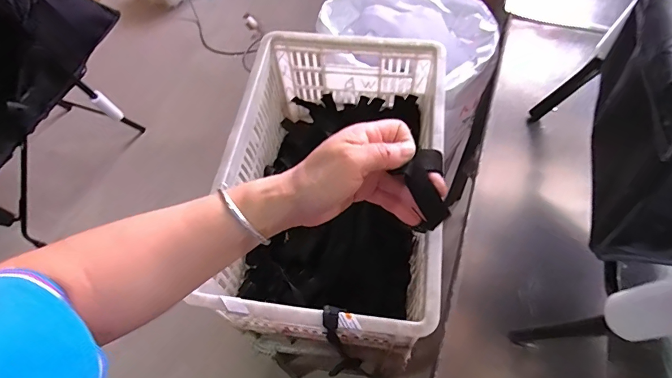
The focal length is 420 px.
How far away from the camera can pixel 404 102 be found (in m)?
0.753

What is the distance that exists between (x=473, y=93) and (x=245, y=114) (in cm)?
45.5

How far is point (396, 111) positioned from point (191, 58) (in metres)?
0.963

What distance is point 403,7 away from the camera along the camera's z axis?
0.952 meters

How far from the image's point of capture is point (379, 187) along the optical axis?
0.377 meters

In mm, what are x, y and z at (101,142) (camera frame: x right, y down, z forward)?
(-726, -143, 1296)

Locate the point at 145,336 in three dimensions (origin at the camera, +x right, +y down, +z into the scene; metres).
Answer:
(-0.484, 0.376, 1.064)

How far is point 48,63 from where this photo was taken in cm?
95.2

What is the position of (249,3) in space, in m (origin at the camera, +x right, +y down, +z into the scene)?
(-0.332, -0.710, 1.598)

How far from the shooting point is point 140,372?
3.466 feet

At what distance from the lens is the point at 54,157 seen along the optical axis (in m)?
1.251

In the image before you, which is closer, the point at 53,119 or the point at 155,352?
the point at 155,352

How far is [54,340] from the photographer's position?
0.225m

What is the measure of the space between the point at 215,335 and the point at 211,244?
953 millimetres

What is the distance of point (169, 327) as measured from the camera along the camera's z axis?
1.103 meters

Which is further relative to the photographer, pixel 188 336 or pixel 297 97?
pixel 188 336

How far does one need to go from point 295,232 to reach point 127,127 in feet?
3.056

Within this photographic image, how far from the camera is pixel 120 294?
0.989 feet

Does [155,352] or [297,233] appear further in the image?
[155,352]

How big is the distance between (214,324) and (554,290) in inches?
36.13

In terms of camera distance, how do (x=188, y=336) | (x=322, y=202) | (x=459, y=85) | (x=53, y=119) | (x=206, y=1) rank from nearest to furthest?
1. (x=322, y=202)
2. (x=459, y=85)
3. (x=188, y=336)
4. (x=53, y=119)
5. (x=206, y=1)

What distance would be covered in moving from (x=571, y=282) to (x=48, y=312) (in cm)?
56.1

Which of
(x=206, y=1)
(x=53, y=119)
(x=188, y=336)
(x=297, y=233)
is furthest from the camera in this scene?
(x=206, y=1)
